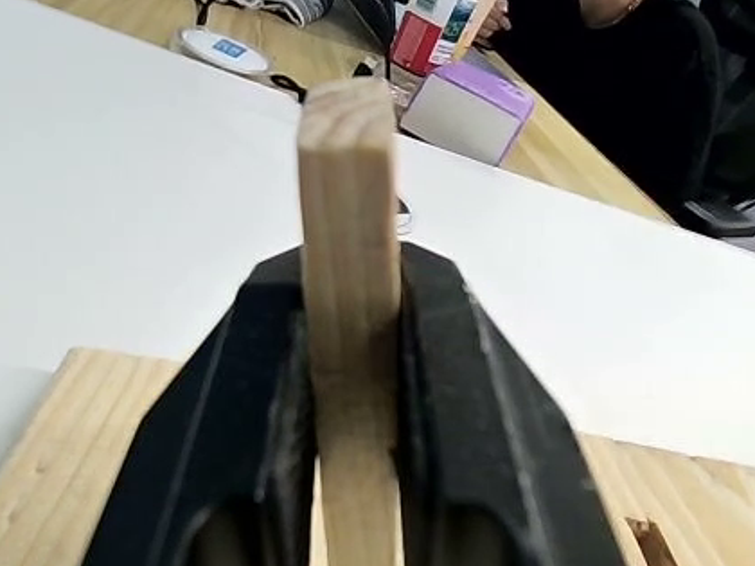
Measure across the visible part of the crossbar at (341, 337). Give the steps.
True size ≈ 1.1 cm
Endpoints: (306, 339), (396, 336)
Size in the image = √((396 − 306)² + (339 − 336)²) = 90 px
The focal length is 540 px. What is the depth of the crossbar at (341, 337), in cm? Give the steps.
Depth = focal length × true size ÷ size in the image = 540 × 1.1 ÷ 90 = 6.6 cm
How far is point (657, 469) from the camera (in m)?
0.20
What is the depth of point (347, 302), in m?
0.07
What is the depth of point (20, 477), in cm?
13.1
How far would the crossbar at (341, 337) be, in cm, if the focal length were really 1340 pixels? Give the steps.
Depth = focal length × true size ÷ size in the image = 1340 × 1.1 ÷ 90 = 16.4 cm
